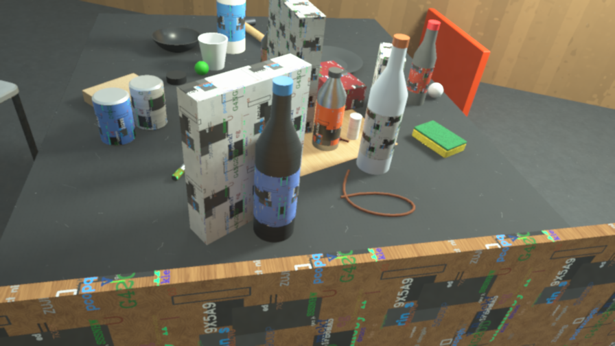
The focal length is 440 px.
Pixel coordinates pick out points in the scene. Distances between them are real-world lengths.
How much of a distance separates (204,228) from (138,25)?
1.080 meters

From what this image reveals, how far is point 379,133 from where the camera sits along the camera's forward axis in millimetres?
922

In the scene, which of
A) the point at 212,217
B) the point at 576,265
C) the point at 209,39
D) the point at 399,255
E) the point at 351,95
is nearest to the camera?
the point at 399,255

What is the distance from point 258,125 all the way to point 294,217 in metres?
0.184

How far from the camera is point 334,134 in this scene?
101.7cm

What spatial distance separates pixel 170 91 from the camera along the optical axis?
47.19 inches

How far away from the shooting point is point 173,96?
118.0 centimetres

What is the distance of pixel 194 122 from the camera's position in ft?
2.075

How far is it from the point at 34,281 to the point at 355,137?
2.369 feet

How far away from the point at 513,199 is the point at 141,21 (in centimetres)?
135.0

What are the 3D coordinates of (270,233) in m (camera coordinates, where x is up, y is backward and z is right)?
(-0.108, -0.784, -0.066)

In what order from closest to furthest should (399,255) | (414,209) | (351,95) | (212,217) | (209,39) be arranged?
(399,255) → (212,217) → (414,209) → (351,95) → (209,39)

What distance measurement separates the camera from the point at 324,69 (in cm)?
124.4

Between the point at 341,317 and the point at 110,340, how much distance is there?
0.912ft

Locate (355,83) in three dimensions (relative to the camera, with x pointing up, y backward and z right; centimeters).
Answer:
(24.2, -119.3, 13.1)

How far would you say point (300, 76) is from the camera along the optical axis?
28.62 inches

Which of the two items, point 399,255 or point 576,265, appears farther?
point 576,265

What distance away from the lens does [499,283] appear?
60.7 centimetres

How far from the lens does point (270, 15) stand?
42.33 inches

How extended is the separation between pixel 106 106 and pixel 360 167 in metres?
0.558

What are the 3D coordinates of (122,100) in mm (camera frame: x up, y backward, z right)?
(152, -930, -390)
